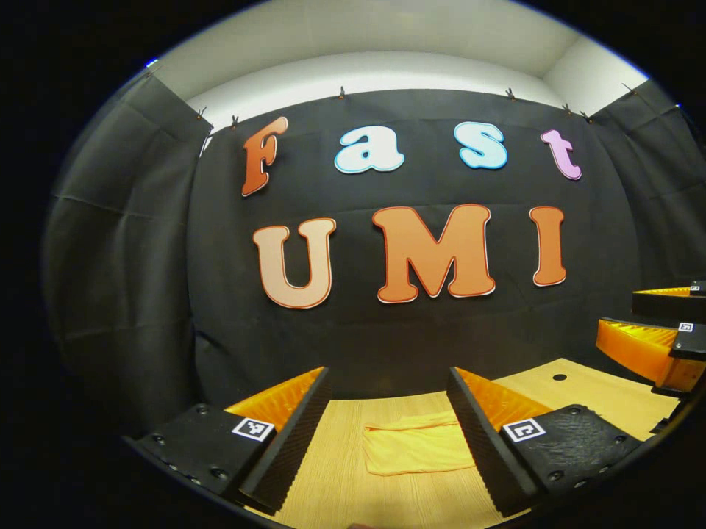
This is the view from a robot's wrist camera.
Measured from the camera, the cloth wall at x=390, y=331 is 64 cm away.
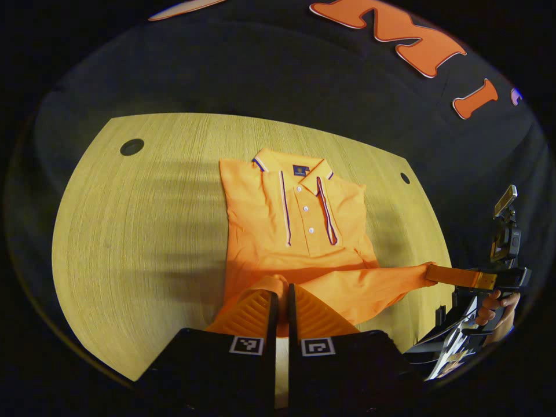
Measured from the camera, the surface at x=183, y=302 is 22 cm away.
